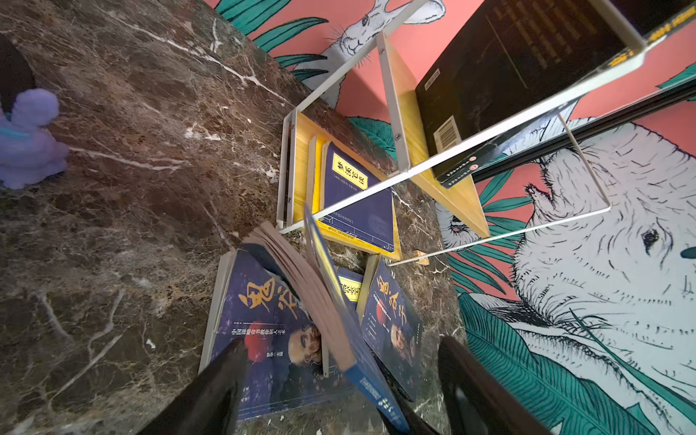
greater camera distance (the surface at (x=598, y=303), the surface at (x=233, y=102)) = surface at (x=598, y=303)
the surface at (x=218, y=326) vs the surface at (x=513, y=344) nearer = surface at (x=218, y=326)
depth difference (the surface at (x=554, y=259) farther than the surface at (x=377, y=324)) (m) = 0.307
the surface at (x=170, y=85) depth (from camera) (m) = 0.300
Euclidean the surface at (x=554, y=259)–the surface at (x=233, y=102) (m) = 0.910
